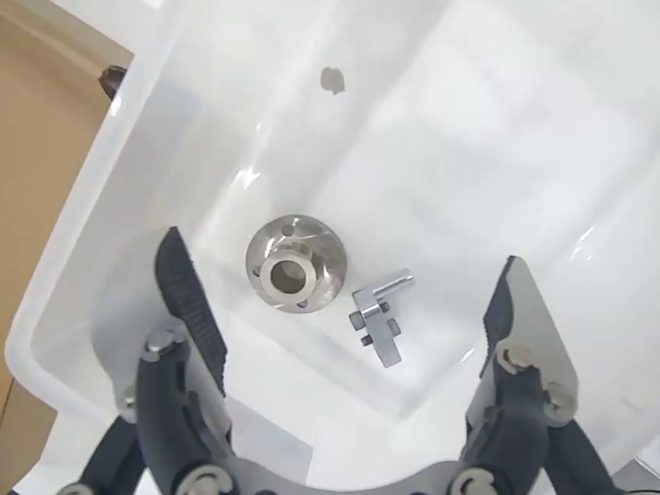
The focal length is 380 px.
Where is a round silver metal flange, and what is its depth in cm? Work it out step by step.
Position in the image: (297, 261)
Endpoints: (260, 228), (332, 300)
Span in the image = sqrt((332 - 260)^2 + (300 - 228)^2) = 102 px
Actual span ≈ 5.2 cm
Depth = focal length * actual span / span in the image = 380 * 5.2 / 102 = 19.4 cm
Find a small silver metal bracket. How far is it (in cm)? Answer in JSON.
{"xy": [370, 300], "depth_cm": 20.0}
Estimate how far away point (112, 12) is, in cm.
19.6
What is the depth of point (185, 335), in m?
0.093
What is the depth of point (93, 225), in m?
0.133
